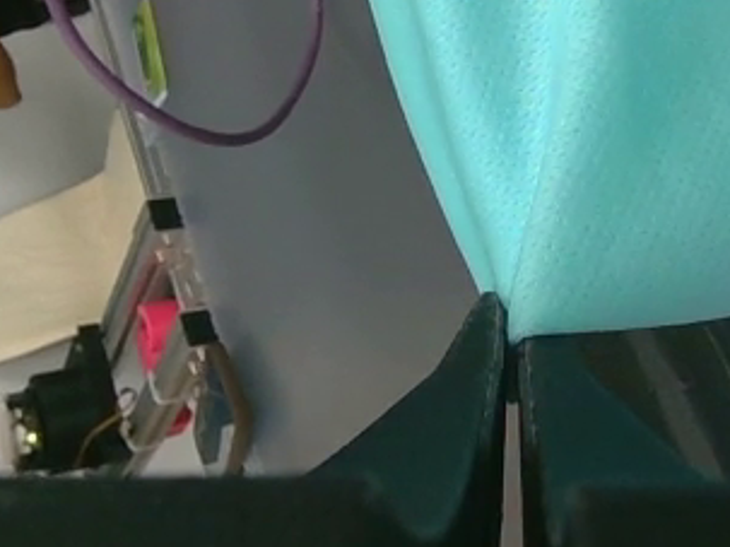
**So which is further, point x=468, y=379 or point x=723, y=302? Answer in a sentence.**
Looking at point x=468, y=379 and point x=723, y=302, the one further back is point x=723, y=302.

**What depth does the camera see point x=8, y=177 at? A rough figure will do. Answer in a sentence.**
The camera depth at point x=8, y=177 is 243 centimeters.

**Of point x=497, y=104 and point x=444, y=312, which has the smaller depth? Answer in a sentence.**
Measured from the camera, the closer of point x=497, y=104 and point x=444, y=312 is point x=497, y=104.

